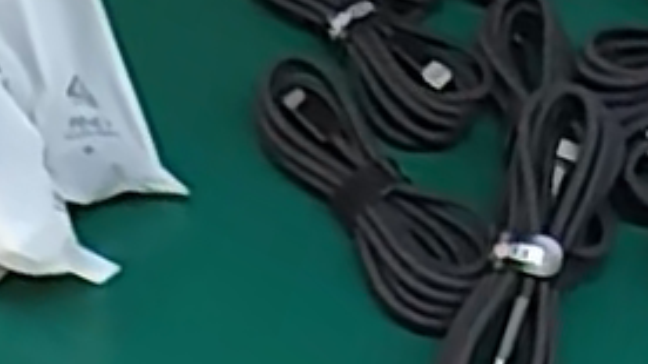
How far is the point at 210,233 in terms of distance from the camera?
47.6 centimetres

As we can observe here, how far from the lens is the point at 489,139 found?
0.480m

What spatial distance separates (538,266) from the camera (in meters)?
0.413

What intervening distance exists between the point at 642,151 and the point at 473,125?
0.060m

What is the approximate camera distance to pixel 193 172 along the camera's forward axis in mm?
483

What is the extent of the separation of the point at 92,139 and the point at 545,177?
5.68 inches

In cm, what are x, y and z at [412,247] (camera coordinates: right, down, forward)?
(2.8, 2.1, 44.6)

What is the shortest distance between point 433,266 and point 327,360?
4.4 centimetres

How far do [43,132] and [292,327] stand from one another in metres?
0.100

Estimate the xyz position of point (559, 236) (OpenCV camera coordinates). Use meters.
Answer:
(0.070, 0.016, 0.418)

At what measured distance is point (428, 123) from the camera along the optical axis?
477mm

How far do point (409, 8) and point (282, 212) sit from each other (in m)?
0.097

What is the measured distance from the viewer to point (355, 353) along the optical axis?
43.7 centimetres

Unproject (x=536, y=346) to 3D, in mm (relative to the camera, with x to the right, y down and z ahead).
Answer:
(61, 47, 408)

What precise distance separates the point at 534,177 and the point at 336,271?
0.070 meters

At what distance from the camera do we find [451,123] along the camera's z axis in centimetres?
47.7

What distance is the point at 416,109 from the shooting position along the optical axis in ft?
1.568

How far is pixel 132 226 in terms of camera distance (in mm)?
481
